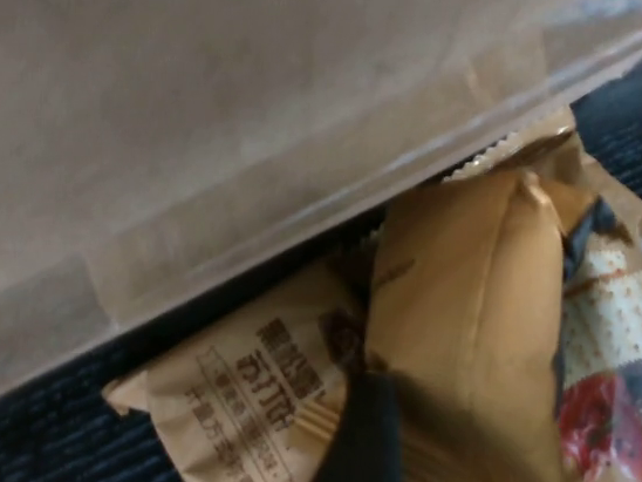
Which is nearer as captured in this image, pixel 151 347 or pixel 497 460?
pixel 497 460

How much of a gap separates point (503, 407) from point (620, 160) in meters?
0.10

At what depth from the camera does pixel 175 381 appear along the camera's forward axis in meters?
0.14

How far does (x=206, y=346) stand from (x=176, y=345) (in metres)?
0.02

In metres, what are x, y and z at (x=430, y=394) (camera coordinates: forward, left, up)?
(0.098, -0.015, -0.021)

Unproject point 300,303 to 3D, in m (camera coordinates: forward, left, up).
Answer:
(0.148, 0.004, -0.013)

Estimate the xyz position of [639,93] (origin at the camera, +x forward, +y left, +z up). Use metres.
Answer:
(0.178, -0.079, 0.037)

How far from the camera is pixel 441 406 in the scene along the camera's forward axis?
9.7 centimetres

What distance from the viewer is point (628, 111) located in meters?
0.18

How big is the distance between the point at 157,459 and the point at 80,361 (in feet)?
0.10

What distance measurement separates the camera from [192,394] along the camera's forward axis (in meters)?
0.14

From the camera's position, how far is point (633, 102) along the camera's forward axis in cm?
17.8

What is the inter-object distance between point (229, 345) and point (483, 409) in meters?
0.07

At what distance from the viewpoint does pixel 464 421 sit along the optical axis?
0.301 feet

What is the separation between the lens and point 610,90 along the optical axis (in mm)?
178

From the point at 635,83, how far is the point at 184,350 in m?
0.13

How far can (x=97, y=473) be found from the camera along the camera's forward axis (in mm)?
159

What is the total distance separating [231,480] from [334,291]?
4.2cm

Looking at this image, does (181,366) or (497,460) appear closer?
(497,460)

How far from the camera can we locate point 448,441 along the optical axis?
0.292 feet
